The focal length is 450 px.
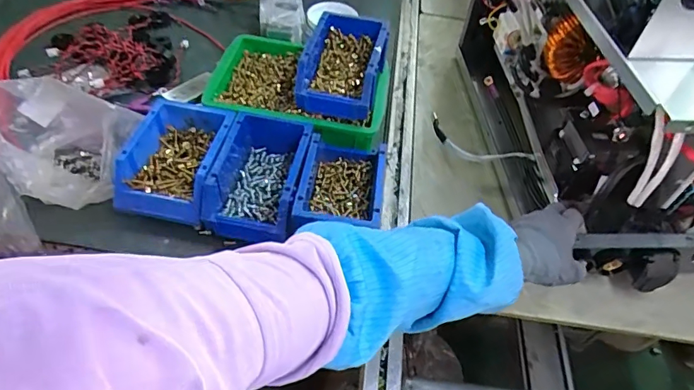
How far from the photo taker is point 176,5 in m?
0.905

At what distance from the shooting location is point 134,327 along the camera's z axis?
7.11 inches

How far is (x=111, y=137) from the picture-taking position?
555 mm

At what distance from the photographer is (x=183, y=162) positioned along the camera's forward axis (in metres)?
0.589

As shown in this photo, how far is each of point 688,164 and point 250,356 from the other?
54.6 cm

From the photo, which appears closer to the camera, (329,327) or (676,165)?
(329,327)

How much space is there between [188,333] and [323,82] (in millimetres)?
492

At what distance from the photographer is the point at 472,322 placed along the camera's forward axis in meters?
0.963

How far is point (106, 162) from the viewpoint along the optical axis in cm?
54.0

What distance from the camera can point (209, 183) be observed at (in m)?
0.535

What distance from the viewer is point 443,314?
0.388m

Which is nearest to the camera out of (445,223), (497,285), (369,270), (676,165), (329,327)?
(329,327)

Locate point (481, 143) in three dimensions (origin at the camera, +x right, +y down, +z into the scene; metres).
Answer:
(0.233, -0.088, 0.772)

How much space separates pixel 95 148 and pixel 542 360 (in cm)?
76.6

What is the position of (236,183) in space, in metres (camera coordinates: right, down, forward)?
(-0.149, -0.016, 0.609)

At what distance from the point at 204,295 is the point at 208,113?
0.440 metres

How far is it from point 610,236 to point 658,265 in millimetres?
70

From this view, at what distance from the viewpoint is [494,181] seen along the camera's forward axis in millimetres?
689

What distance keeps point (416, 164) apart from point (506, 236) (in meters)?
0.337

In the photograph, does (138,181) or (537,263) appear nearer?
(537,263)

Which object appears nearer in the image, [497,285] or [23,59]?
[497,285]

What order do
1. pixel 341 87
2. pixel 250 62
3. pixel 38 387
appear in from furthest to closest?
pixel 250 62, pixel 341 87, pixel 38 387

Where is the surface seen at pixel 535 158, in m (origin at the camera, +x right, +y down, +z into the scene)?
(0.284, -0.055, 0.669)
